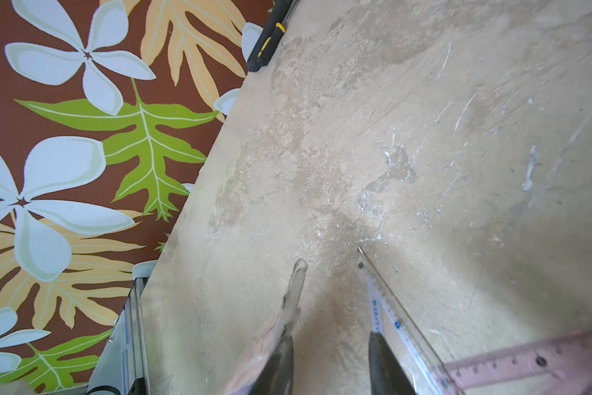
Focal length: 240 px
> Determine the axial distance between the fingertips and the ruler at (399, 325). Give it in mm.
54 mm forward.
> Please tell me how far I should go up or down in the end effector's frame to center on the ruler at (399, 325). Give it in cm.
It's 5.1 cm down.
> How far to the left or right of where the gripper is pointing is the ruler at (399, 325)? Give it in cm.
Should be 4.8 cm right.
